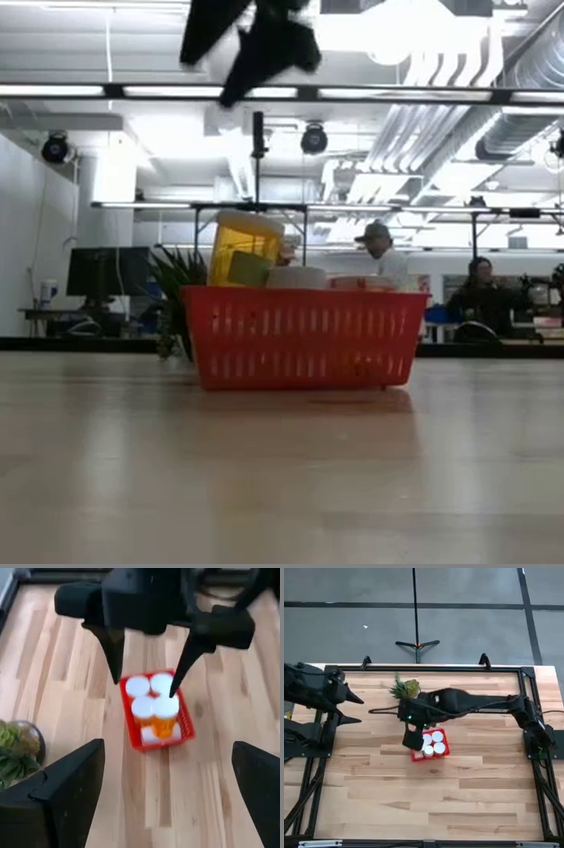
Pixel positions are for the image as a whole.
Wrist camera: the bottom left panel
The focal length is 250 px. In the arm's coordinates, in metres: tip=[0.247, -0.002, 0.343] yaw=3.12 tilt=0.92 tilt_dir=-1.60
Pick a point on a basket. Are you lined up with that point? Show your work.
Basket: pixel (188, 726)
Going straight down, the gripper lands at: (156, 839)
Offset right in the image: about 0.059 m
Offset up in the image: about 0.174 m
Image right, in the arm's axes = (cos(yaw), sin(yaw)) = (cos(3.12), sin(3.12)) = (-1.000, 0.022)
Image up, in the arm's axes = (-sin(yaw), cos(yaw)) = (-0.022, -1.000)
Move = offset right * image right + offset up * image up = 0.059 * (-1.000, 0.022) + 0.174 * (-0.022, -1.000) = (-0.063, -0.173) m
New position = tip + move = (0.247, -0.002) + (-0.063, -0.173) = (0.184, -0.175) m
Length of the move = sqrt((-0.063)^2 + (-0.173)^2) = 0.184 m
Lined up (within 0.02 m)? 0.184 >= 0.02, so no
